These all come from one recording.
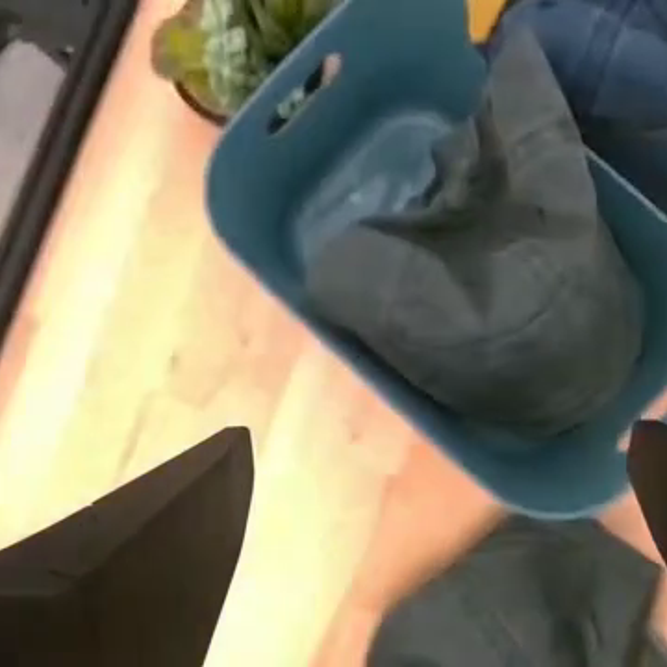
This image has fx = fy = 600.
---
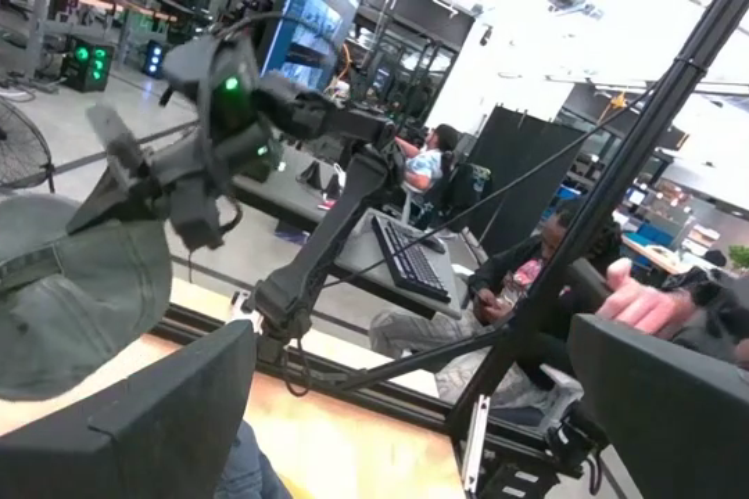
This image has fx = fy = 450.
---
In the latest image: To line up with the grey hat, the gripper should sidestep left.
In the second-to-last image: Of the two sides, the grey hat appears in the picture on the right.
